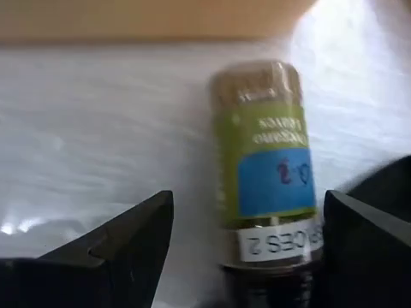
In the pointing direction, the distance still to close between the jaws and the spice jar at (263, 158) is 0.7cm.
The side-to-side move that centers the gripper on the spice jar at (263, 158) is 0.5cm to the right.
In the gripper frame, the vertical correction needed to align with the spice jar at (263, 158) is 1.7cm up.
